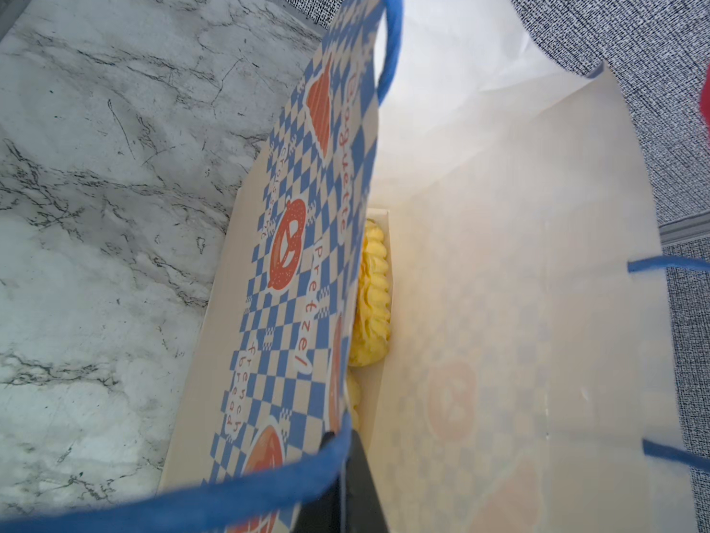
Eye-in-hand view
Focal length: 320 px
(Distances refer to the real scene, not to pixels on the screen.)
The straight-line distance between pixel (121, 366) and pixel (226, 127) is 0.24 m.
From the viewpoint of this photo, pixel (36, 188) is 0.24 m away.
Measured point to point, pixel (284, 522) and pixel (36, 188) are 0.32 m apart.
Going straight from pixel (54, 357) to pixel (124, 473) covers 0.10 m.
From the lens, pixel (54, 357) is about 0.23 m away.
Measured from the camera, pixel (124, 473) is 0.24 m away.
